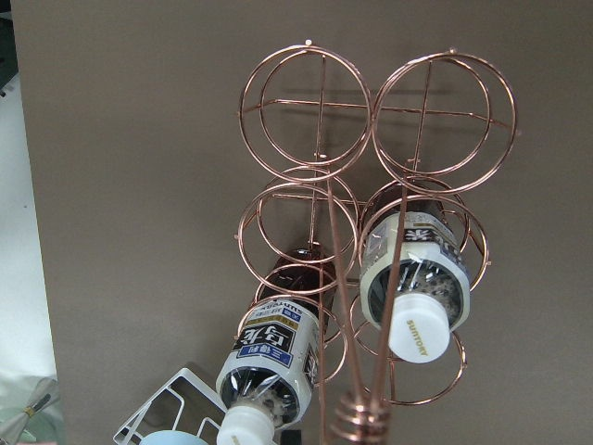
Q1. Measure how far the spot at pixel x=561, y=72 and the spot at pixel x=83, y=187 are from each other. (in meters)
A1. roughly 0.449 m

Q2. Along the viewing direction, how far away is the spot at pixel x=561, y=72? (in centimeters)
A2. roughly 36.3 cm

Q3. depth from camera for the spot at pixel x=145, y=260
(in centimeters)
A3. roughly 44.4 cm

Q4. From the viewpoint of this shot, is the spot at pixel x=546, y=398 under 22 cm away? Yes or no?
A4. no

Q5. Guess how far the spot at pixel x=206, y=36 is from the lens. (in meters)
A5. roughly 0.378 m

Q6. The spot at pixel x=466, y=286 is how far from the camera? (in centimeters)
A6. roughly 25.2 cm

